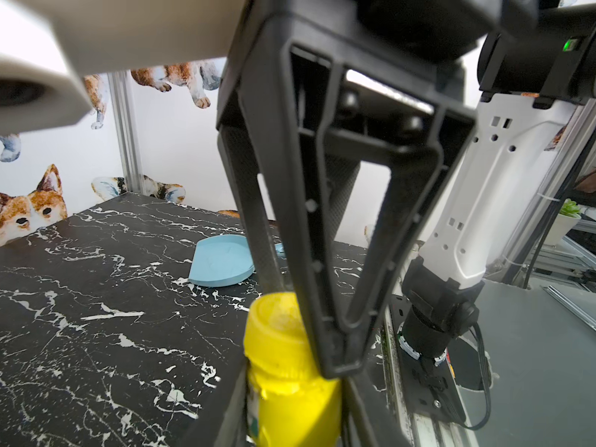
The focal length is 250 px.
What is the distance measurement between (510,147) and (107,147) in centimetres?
82.6

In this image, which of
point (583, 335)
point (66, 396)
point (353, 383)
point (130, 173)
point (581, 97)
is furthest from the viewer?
point (130, 173)

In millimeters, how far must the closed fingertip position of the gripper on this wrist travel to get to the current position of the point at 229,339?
308

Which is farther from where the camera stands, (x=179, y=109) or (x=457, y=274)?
(x=179, y=109)

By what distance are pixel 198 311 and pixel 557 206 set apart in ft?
2.240

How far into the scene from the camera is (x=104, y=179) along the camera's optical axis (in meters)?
0.662

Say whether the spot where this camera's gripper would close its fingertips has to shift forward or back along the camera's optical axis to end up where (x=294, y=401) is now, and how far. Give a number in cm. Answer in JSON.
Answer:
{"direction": "back", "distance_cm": 2.6}

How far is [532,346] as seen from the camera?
435mm

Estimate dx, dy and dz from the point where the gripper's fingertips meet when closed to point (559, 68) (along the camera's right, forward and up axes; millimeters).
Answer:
(210, 102, 165)

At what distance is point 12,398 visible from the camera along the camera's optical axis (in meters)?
0.271

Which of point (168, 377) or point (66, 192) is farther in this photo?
point (66, 192)

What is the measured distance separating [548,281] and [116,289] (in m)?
0.931

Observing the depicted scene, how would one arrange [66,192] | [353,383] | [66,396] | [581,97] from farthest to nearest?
[66,192] → [66,396] → [581,97] → [353,383]

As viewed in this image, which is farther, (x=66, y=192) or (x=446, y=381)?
(x=66, y=192)

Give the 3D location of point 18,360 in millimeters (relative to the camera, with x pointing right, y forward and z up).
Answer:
(-336, 302, -155)

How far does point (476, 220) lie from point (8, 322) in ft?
1.985

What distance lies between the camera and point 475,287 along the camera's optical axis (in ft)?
1.020

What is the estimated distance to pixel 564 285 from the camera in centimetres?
59.7

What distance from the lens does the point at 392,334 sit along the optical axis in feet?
1.341

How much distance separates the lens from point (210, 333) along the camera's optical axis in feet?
1.214

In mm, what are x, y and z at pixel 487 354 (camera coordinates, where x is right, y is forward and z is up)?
(301, 402, -195)

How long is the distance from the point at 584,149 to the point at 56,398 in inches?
33.45

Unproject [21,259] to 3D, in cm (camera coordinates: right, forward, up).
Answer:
(-48.6, 43.9, -5.9)

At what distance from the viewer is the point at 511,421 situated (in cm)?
32.2

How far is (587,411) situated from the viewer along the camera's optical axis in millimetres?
349

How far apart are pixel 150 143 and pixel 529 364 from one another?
36.43 inches

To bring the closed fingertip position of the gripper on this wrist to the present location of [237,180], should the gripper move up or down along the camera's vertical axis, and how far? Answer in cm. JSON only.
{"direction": "up", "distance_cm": 6.3}
